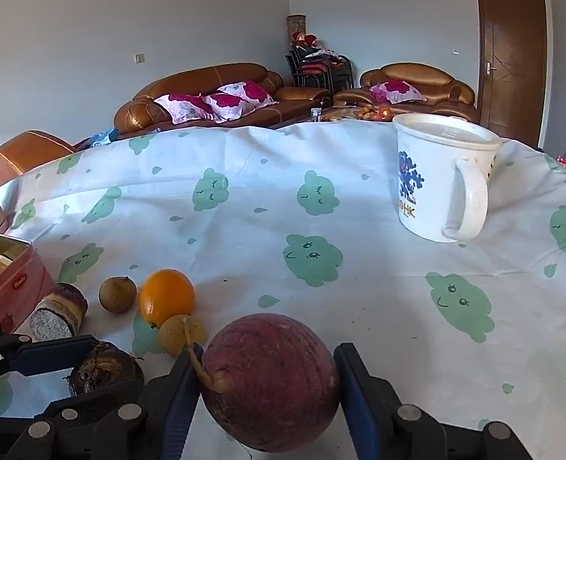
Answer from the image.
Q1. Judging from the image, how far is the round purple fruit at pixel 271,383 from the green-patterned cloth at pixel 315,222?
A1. 22 centimeters.

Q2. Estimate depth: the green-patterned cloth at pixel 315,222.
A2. 29 centimeters.

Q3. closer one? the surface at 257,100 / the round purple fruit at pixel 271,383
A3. The round purple fruit at pixel 271,383.

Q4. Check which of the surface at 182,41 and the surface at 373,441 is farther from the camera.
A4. The surface at 182,41.

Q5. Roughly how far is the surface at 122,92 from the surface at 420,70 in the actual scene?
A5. 308 centimeters.

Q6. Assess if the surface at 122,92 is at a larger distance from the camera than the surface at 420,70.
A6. No.

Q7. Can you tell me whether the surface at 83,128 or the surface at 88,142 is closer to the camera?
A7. The surface at 88,142.

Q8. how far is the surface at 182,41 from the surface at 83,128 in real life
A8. 135 centimeters.

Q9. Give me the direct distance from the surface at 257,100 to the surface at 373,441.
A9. 310 centimeters.

